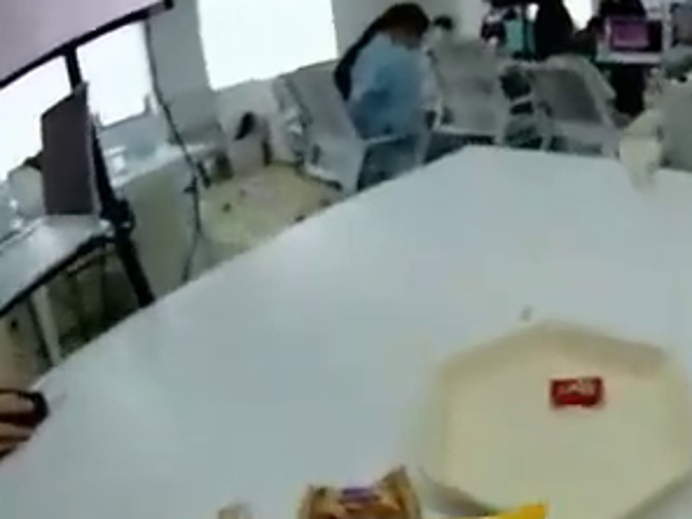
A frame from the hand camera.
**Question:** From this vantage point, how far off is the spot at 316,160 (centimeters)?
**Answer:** 230.4

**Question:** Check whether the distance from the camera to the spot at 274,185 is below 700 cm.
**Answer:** yes

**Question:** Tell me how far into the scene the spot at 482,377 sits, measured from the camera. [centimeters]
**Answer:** 39.1

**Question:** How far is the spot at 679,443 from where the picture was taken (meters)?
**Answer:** 0.263

